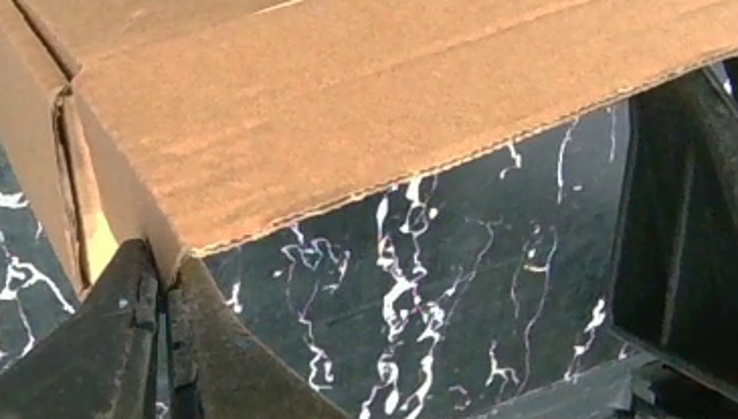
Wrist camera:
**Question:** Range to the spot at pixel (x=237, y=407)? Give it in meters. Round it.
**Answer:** roughly 0.08 meters

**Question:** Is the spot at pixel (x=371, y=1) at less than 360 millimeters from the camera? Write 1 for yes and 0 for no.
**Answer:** 1

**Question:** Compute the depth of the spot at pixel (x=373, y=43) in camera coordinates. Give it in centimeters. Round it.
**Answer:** roughly 16 centimeters

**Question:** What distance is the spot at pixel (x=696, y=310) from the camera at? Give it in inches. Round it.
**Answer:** roughly 9 inches

